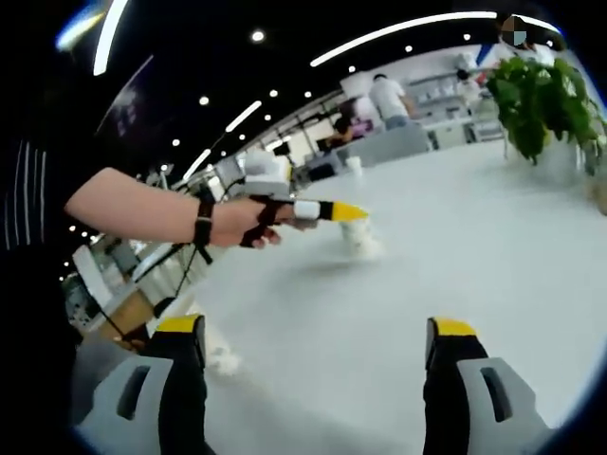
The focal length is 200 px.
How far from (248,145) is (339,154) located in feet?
13.42

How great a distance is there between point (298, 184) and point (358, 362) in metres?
5.34

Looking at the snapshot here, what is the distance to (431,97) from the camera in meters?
3.26

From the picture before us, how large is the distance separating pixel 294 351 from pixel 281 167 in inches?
10.05

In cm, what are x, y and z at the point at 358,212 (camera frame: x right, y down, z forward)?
(6.8, -2.8, 29.9)

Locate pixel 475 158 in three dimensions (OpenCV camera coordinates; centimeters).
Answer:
(57.3, -25.8, 51.1)

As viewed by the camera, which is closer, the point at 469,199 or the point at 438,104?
the point at 469,199

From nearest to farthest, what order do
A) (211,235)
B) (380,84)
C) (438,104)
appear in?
(211,235)
(380,84)
(438,104)

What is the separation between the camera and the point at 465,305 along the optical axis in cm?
16.0

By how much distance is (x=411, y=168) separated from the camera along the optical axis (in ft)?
2.30

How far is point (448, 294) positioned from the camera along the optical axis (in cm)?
18.7

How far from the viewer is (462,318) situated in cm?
15.1

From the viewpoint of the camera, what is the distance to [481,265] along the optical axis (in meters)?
0.19

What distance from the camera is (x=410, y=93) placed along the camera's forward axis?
348.5 cm

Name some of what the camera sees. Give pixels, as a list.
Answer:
- plant (541, 95)

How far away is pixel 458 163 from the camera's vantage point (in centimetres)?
54.1

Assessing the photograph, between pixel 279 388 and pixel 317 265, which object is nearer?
pixel 279 388

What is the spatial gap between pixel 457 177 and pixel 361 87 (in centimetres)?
502.2
